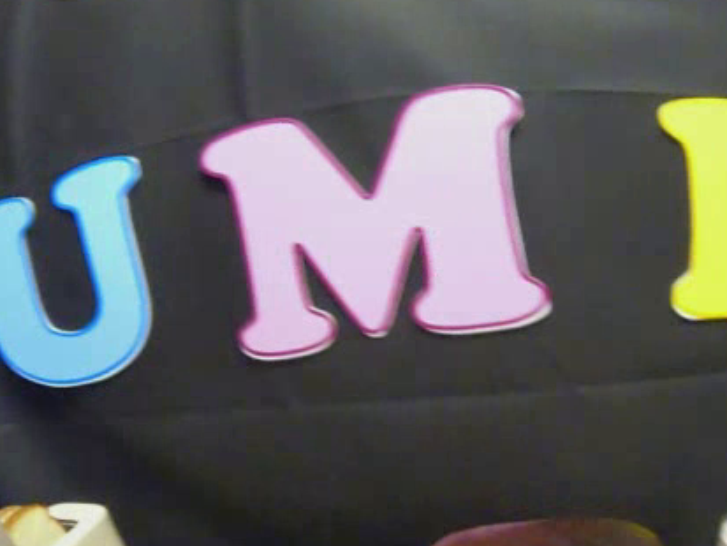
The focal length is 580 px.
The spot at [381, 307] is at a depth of 0.637 metres.
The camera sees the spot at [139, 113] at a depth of 0.662 metres.
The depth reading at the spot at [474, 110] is 0.608 metres.
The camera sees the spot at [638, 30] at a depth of 0.576 metres.
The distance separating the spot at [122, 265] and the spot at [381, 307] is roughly 0.336 metres.
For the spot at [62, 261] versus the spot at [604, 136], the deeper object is the spot at [62, 261].
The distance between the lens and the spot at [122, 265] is 0.679 metres.
